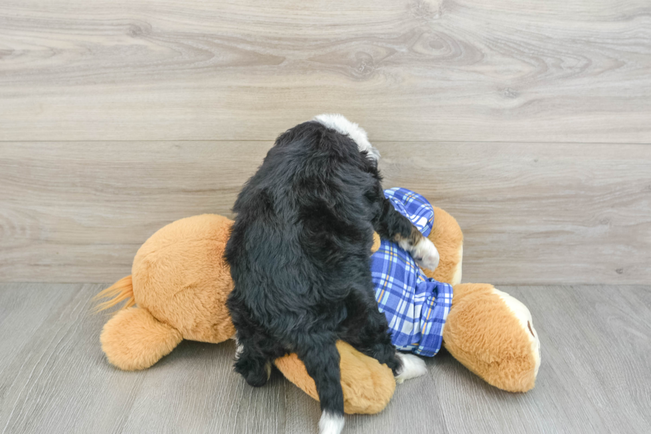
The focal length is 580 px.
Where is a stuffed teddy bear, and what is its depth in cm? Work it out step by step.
Location: (202, 315)
Endpoints: (99, 295), (531, 325)
Size in the image = √((531 − 99)² + (325 − 295)²) = 433 px
Real size ≈ 52.0 cm
Distance from the camera = focal length × real size ÷ size in the image = 580 × 52.0 ÷ 433 = 69.7 cm
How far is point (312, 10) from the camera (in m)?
0.74
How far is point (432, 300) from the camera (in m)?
0.70
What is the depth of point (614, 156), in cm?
80.3
